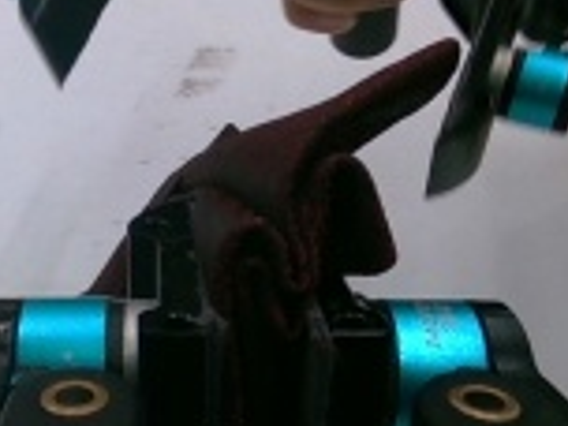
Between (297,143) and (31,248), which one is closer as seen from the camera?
(297,143)

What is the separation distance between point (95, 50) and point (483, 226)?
0.23 m

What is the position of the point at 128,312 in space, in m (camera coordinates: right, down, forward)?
(-0.017, 0.011, 0.086)

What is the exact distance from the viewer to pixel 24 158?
1.260 feet

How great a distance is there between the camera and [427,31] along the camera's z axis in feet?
1.59

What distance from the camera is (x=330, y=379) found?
8.4 cm

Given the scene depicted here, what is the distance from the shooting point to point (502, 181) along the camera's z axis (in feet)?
1.29

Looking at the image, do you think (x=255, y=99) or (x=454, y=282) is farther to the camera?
(x=255, y=99)

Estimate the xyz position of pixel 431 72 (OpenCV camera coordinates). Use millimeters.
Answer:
(20, -20, 121)

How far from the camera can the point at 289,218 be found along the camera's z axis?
0.10 metres

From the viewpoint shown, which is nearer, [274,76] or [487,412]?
[487,412]

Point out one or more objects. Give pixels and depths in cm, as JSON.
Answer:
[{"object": "cloth", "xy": [293, 207], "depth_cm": 10.0}]

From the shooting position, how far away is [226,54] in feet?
1.51

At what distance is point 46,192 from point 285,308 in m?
0.29

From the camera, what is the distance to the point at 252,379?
0.310ft

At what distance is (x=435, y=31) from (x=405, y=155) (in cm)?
11.5

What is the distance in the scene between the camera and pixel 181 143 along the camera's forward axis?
39.8cm

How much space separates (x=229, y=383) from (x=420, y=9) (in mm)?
442
